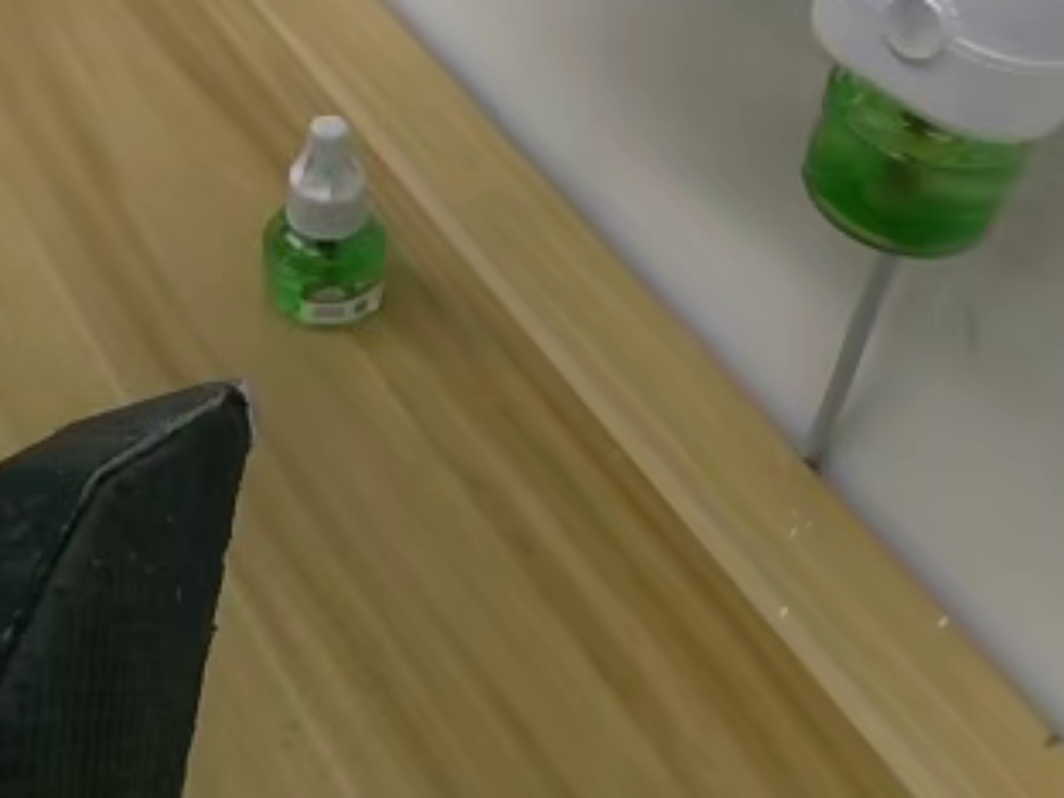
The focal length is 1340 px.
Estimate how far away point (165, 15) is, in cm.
59.8
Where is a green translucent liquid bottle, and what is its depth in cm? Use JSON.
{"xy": [902, 185], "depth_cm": 28.0}
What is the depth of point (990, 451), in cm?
40.4
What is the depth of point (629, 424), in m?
0.473
